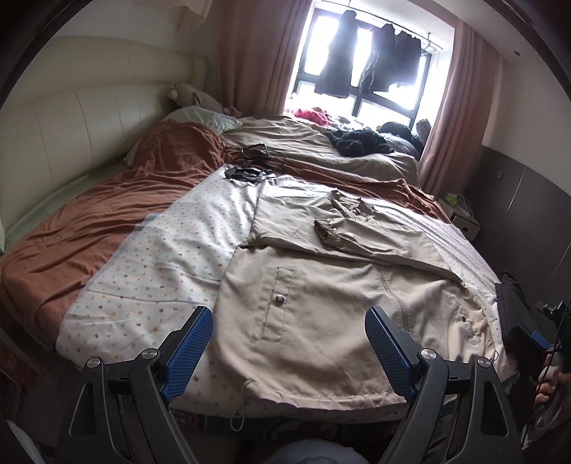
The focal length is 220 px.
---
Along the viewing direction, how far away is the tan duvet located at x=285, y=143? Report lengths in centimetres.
122.4

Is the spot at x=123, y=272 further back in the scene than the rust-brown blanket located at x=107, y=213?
No.

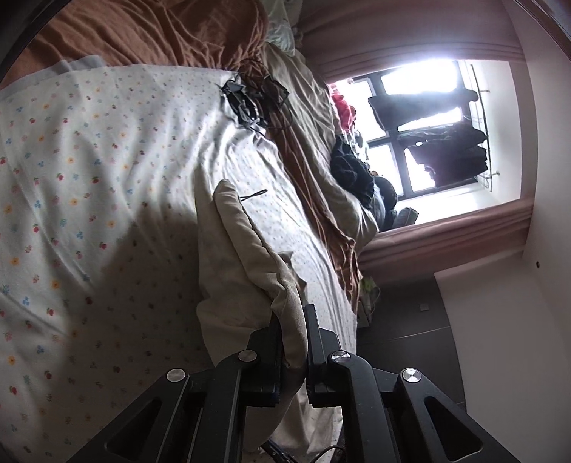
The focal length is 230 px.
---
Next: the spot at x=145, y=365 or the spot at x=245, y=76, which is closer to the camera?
spot at x=145, y=365

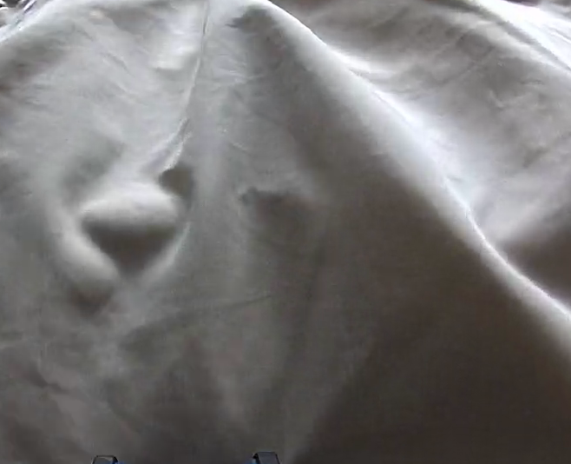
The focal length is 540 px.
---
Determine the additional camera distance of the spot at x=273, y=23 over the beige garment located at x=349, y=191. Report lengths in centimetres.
3.9

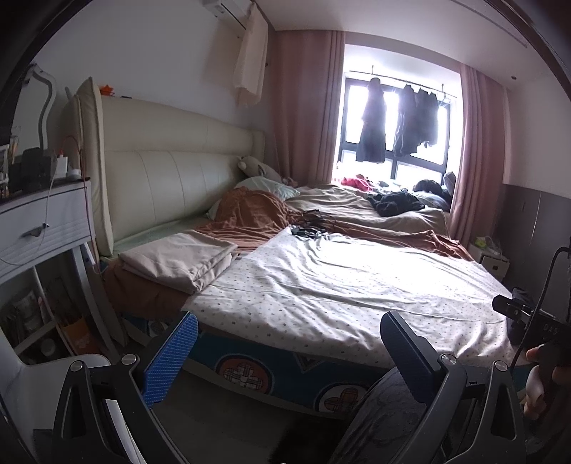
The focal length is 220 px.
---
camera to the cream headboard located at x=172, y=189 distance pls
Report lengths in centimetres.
93.4

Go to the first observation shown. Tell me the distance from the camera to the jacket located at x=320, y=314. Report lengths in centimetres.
32.7

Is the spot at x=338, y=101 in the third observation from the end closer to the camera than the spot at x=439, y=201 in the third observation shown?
No.

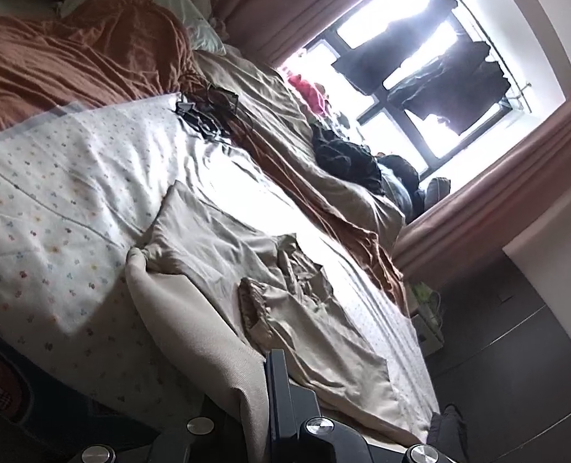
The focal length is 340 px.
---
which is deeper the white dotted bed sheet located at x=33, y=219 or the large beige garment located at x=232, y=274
large beige garment

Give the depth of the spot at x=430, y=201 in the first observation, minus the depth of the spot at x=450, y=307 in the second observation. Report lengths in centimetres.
-55.6

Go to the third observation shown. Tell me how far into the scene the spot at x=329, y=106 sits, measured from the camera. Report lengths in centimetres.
14.2

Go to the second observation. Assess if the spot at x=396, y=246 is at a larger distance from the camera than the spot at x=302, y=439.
Yes.

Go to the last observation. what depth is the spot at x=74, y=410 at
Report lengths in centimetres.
29.9

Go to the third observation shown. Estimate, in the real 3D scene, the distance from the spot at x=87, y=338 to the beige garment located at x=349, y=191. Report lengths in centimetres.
7.4

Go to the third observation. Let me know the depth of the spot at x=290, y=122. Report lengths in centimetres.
14.5

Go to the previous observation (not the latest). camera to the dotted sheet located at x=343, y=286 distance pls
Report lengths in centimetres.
62.0

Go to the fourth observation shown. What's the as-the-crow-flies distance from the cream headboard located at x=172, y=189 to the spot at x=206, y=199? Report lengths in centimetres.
30.8

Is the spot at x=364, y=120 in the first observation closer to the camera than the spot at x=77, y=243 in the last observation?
No.

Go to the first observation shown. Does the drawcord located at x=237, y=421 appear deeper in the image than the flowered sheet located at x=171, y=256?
No.

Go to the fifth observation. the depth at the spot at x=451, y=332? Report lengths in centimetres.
201.3

